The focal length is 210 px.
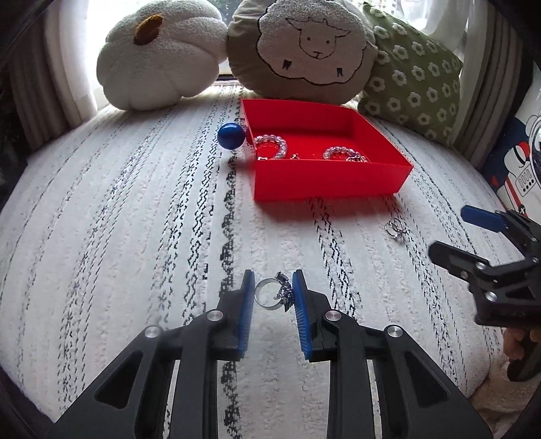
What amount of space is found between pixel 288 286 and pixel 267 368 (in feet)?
0.210

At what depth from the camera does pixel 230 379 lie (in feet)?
0.363

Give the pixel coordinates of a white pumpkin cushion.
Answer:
(159, 57)

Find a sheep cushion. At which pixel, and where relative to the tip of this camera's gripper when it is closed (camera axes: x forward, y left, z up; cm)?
[304,51], offset (18.1, -7.2, 39.1)

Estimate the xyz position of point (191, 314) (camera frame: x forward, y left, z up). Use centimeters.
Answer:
(13.7, 5.9, -6.7)

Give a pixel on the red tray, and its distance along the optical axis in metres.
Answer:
[325,182], 0.206 metres

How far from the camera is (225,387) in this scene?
106 millimetres

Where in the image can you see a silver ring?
(271, 294)

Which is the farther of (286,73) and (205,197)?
(286,73)

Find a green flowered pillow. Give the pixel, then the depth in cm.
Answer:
(413, 81), 35.3 cm

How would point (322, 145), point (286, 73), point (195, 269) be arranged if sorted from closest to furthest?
point (195, 269) → point (322, 145) → point (286, 73)

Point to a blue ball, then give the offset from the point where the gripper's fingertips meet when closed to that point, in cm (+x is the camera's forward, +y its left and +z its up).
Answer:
[231, 136], offset (9.2, 4.4, 13.7)

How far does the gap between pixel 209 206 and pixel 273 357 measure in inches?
5.95

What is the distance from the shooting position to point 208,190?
21.8cm

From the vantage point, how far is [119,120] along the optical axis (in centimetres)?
34.5

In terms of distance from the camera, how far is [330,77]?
358 mm

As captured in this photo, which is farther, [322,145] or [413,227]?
[322,145]

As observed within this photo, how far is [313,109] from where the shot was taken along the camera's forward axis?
30.2cm

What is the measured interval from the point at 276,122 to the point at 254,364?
323 mm

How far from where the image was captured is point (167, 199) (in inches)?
8.10

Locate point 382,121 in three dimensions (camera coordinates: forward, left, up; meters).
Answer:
(0.455, -0.309, 0.282)

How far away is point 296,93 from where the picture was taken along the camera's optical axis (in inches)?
15.51

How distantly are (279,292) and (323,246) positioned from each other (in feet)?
0.277
